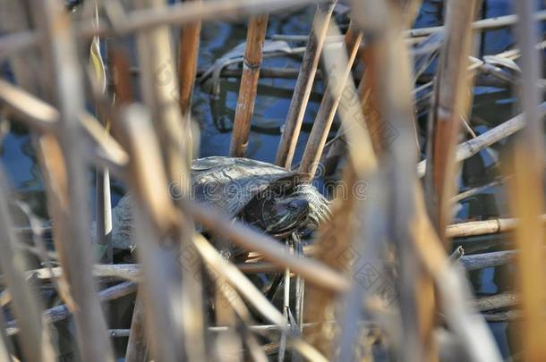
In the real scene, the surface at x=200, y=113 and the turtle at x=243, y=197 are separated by twenty-three centimetres, point to point.
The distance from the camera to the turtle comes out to ninety-four centimetres.
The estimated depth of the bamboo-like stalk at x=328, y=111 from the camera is eighty-seven centimetres.
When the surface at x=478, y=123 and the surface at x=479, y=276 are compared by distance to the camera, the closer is the surface at x=479, y=276.
